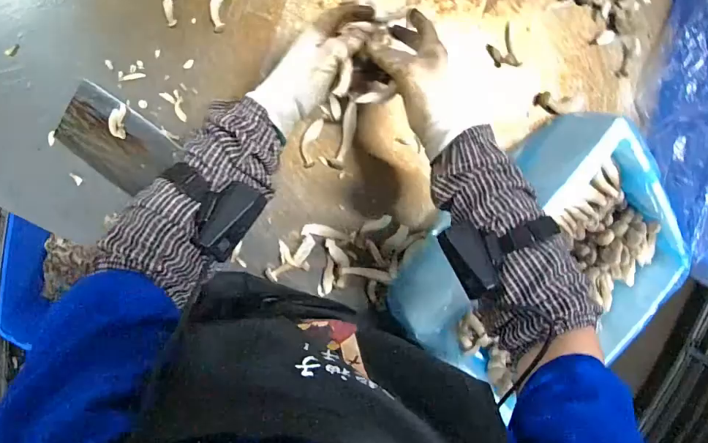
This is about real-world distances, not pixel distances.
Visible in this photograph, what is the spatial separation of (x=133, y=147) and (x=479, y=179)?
1.487 ft

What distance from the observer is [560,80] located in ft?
2.096

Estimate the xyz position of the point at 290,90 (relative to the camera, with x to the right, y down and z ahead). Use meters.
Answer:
(-0.063, -0.131, 0.432)

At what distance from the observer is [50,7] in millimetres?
494

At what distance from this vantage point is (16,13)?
0.485 metres

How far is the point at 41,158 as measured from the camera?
549 millimetres

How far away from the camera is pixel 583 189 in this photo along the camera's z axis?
55.7cm

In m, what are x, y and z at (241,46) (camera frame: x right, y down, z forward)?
(-0.149, -0.236, 0.559)

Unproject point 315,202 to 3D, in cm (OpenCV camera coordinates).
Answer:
(-5.3, -2.6, 62.4)

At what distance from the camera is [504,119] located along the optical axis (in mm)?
640

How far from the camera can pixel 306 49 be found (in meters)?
0.434

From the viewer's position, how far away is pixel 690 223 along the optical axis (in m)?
0.580

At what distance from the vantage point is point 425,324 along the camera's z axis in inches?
21.60
